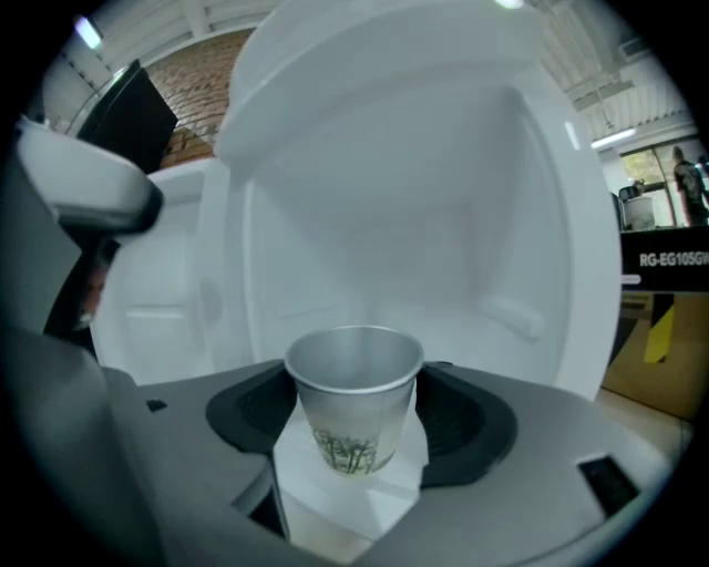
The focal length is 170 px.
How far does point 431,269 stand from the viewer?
0.251m

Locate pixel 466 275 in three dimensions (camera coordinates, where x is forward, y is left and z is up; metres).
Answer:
(0.226, -0.169, 0.006)

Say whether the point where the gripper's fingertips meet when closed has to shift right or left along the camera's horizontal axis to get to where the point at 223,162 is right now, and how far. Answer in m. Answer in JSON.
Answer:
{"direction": "left", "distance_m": 0.139}

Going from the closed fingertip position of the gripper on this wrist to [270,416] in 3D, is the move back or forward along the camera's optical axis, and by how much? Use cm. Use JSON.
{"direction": "back", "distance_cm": 5.0}

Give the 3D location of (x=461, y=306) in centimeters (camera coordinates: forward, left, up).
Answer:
(23.2, -16.4, -4.2)

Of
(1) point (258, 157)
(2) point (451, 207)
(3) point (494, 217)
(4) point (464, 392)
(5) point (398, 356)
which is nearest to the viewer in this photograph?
(4) point (464, 392)

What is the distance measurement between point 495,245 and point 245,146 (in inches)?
13.29

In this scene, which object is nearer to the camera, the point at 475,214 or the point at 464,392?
the point at 464,392

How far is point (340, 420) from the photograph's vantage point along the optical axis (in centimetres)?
6.0

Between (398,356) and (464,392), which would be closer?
(464,392)

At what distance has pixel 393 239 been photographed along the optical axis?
27.2cm

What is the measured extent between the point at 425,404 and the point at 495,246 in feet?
0.780

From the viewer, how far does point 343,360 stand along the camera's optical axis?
102 mm

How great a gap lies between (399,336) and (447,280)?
189 millimetres

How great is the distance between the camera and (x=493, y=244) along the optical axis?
0.198 m

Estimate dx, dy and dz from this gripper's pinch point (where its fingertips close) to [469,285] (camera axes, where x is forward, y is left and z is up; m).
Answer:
(0.119, -0.180, 0.044)

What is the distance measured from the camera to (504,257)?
190 millimetres

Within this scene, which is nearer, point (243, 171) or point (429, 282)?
point (243, 171)

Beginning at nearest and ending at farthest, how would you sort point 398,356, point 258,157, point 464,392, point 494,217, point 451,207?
point 464,392 < point 398,356 < point 258,157 < point 494,217 < point 451,207

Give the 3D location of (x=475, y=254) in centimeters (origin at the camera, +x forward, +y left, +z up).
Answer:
(21.6, -17.9, 3.7)

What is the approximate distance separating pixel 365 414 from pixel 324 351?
0.048 m

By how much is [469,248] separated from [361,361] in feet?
0.745

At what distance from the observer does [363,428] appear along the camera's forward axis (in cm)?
6.1

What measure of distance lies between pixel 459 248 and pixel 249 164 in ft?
0.961

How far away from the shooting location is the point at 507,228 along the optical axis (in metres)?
0.181

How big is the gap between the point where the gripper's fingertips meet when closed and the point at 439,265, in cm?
21.0

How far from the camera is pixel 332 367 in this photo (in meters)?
0.100
